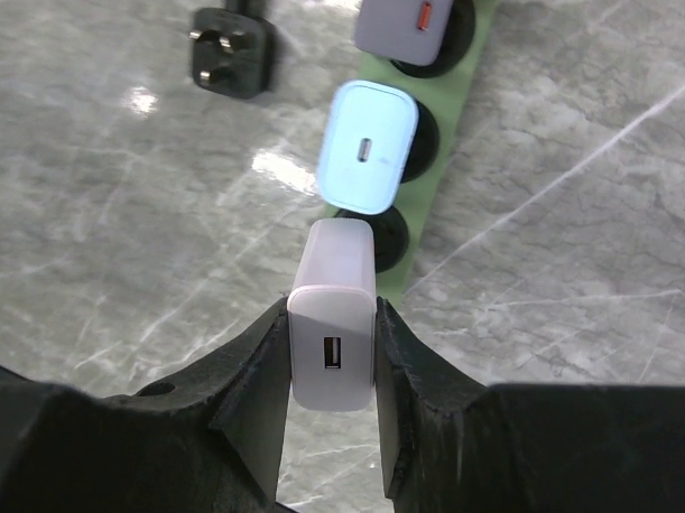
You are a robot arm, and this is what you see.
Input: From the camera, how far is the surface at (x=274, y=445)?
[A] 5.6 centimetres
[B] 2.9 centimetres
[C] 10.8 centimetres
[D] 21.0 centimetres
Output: [C]
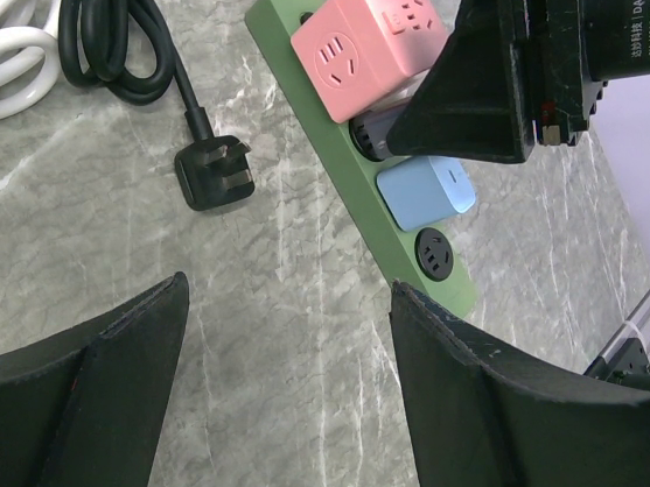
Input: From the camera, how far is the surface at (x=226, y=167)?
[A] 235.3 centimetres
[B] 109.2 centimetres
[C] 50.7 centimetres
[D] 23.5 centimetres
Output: [D]
